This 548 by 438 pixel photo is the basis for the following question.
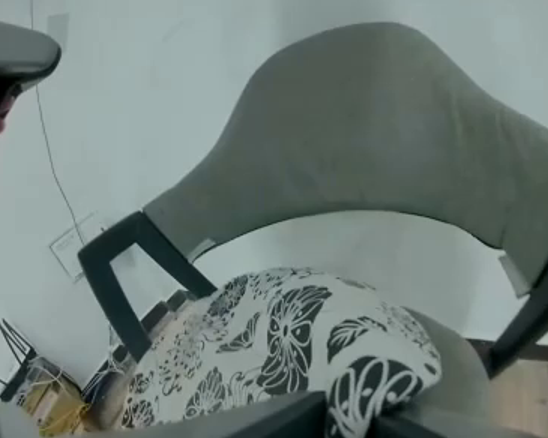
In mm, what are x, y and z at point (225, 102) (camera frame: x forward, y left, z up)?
(566, 123, 284)

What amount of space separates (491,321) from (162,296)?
1.565 metres

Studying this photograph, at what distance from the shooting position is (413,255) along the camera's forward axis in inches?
17.29

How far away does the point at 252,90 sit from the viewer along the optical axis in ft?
1.116

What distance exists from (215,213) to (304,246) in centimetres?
29.0

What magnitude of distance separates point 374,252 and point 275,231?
28.1 centimetres

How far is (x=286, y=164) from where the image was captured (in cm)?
34.0

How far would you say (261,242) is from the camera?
69.3 cm

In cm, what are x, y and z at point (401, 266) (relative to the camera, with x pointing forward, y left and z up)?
(46.4, -29.6, -10.1)

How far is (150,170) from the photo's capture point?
886mm

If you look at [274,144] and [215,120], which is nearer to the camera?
[274,144]

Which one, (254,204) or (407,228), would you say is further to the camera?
(407,228)

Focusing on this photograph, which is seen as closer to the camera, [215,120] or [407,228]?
[407,228]

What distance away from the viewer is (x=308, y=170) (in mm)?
331

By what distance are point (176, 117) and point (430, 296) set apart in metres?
0.867

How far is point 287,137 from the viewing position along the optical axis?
1.079 ft

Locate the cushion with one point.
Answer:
(284,335)

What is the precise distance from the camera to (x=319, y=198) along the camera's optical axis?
342mm
